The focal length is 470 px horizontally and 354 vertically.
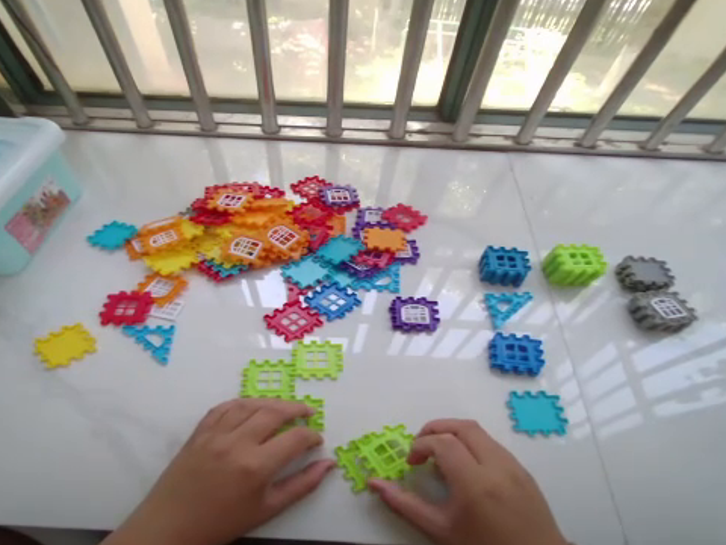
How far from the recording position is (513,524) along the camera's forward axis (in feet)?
1.07

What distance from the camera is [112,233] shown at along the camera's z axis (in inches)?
22.40

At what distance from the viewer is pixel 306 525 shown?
1.197 ft

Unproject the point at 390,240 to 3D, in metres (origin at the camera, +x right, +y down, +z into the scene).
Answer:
(0.033, -0.050, 0.572)

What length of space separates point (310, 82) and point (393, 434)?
13.893 ft

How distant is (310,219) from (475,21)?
403mm

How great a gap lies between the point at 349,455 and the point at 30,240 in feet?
1.57

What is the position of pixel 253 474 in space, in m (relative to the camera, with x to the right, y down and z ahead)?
(-0.080, 0.195, 0.334)

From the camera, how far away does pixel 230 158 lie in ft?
2.52

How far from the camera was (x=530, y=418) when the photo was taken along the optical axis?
449 millimetres

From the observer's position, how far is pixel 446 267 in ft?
3.82

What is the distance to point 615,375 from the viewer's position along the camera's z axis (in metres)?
1.17

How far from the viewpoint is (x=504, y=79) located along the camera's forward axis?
3.86 metres

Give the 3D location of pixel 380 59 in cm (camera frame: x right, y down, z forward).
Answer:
(24.0, -391.9, 664.7)

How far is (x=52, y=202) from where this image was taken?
0.56m
